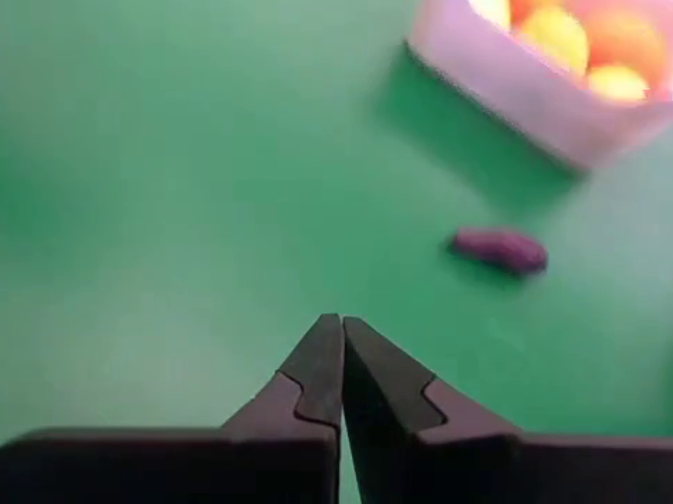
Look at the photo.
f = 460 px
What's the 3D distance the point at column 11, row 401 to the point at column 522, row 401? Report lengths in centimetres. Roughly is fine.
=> They're about 24 cm apart.
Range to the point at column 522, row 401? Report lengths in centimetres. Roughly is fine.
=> That's 24 cm.
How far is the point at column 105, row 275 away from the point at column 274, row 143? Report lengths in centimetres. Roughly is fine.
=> That's roughly 13 cm.
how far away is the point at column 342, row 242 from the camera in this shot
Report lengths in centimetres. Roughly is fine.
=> The camera is 25 cm from the point at column 342, row 242.
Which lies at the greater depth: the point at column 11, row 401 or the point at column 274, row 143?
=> The point at column 274, row 143.
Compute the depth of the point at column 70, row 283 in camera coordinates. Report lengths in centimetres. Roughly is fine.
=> I'd say 19 cm.
